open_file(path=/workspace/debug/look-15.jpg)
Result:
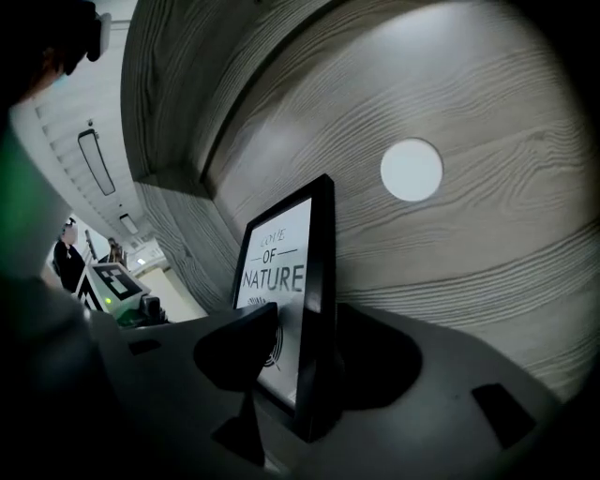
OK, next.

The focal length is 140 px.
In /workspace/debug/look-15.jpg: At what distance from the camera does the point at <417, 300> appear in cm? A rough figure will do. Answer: About 13 cm from the camera.
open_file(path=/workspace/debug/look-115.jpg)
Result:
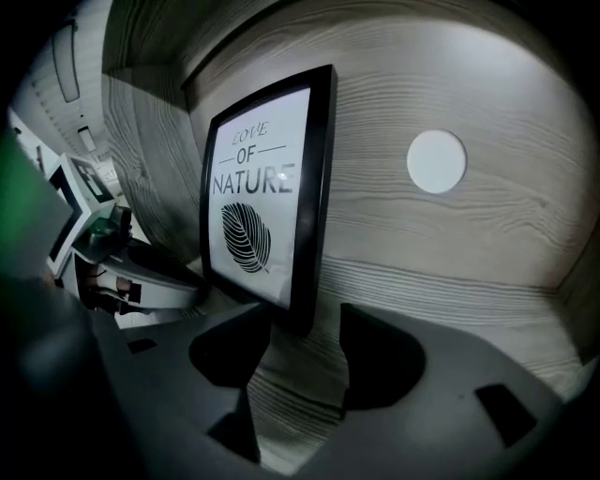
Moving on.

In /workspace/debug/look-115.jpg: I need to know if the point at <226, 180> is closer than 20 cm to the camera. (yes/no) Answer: Yes.
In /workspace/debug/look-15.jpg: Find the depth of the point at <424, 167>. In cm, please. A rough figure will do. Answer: 8 cm.
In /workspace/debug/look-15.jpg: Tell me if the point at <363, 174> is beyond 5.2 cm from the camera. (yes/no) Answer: Yes.
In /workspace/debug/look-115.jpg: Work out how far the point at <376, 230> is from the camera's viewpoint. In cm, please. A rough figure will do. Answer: Around 14 cm.
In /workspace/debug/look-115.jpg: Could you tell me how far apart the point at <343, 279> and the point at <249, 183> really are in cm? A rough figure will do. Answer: Estimated: 14 cm.
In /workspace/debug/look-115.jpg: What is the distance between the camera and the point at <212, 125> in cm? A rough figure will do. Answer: Approximately 13 cm.
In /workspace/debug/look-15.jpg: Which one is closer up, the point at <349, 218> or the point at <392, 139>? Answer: It's the point at <392, 139>.
